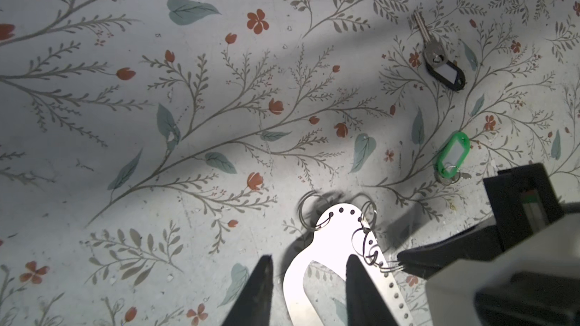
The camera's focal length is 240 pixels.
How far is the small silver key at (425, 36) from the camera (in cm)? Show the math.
True size ≈ 5.3 cm
Edge pixels: (413, 12), (440, 66)
Size in the image = √((440 − 413)² + (66 − 12)²) = 60 px
Depth = focal length × true size / size in the image = 240 × 5.3 / 60 = 21.2 cm
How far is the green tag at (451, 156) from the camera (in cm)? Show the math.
True size ≈ 4.8 cm
Edge pixels: (441, 175), (465, 133)
Size in the image = √((465 − 441)² + (175 − 133)²) = 48 px
Depth = focal length × true size / size in the image = 240 × 4.8 / 48 = 24.0 cm
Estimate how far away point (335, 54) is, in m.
0.195
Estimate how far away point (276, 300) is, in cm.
17.3
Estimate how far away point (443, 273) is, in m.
0.089
